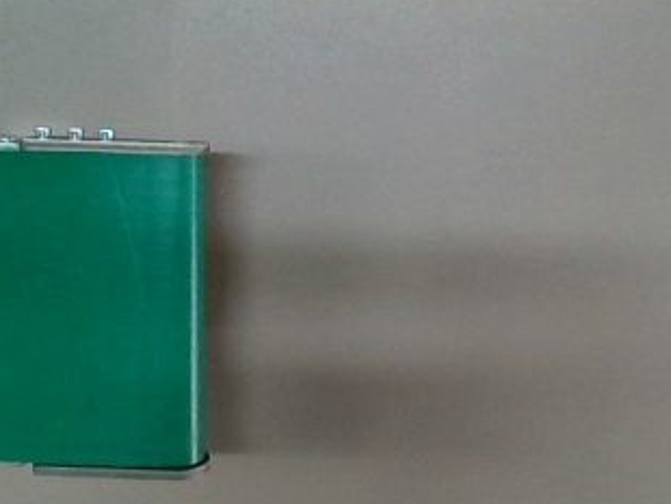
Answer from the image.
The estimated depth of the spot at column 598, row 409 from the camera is 18.2 in.
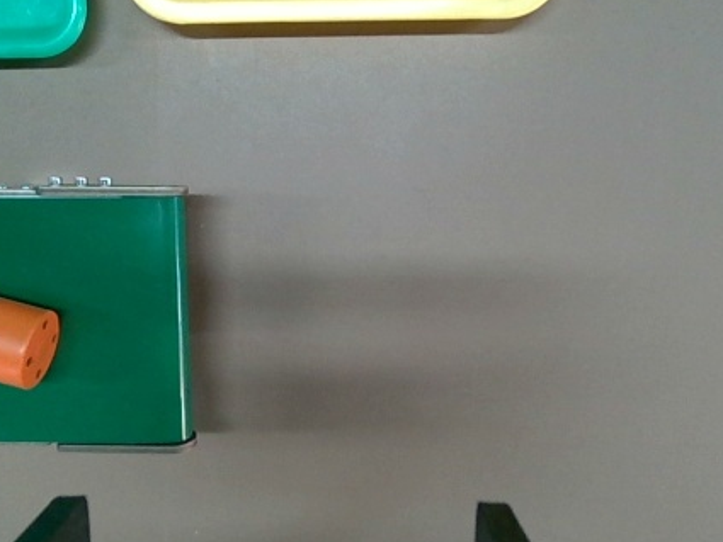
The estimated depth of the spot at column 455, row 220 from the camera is 17.4 in.
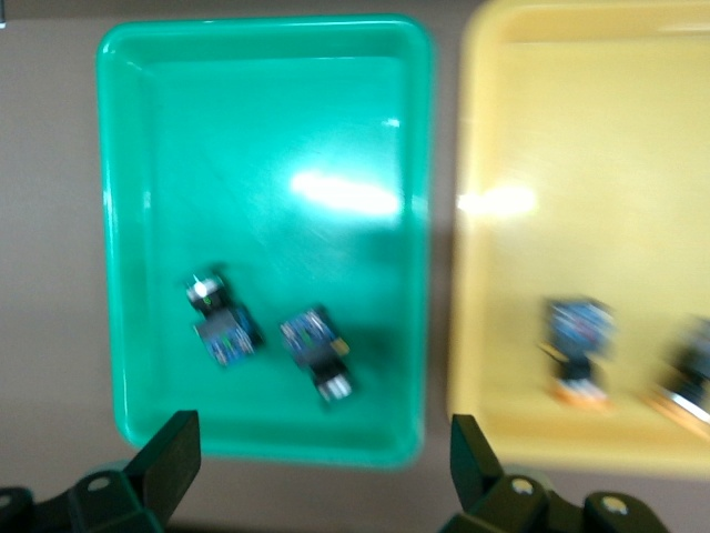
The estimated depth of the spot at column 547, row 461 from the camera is 12.7 in.
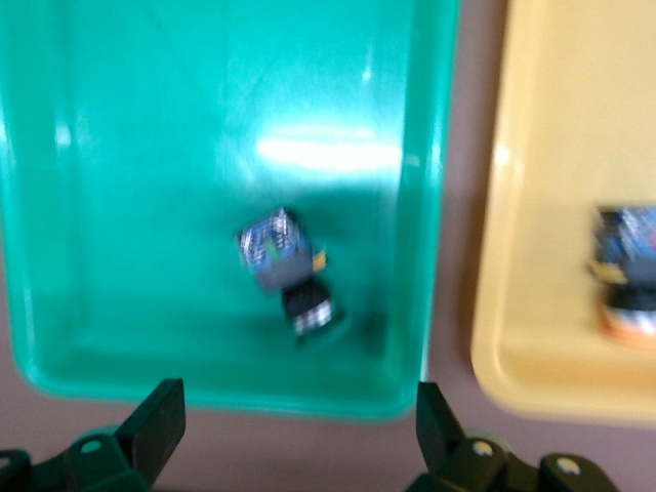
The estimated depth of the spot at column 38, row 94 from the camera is 9.1 in.
